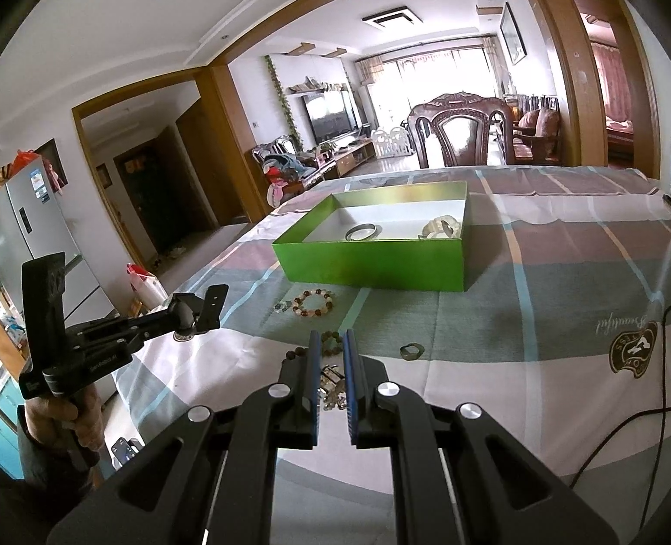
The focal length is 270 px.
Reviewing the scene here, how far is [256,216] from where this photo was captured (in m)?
3.504

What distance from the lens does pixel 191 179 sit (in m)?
3.750

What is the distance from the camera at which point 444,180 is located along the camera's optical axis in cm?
62.7

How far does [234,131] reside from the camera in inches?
112.86

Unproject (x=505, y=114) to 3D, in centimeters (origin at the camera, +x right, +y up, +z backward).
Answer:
(65.0, 60.1, -72.9)

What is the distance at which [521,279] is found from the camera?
0.900 ft

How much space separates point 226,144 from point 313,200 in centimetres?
296.0

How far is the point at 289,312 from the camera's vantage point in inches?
14.45

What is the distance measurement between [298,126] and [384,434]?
448.5 centimetres

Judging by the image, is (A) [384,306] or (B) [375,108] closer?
(A) [384,306]

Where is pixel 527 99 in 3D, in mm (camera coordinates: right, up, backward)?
(2685, 2394, -2385)

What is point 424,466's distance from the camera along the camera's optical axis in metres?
0.046

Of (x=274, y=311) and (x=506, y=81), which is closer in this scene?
(x=274, y=311)

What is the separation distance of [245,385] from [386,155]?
510.2cm

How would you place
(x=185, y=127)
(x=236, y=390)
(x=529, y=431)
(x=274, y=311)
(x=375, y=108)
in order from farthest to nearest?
(x=375, y=108), (x=185, y=127), (x=274, y=311), (x=236, y=390), (x=529, y=431)

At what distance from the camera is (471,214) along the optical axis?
1.423 feet

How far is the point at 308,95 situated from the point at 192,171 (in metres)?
2.356
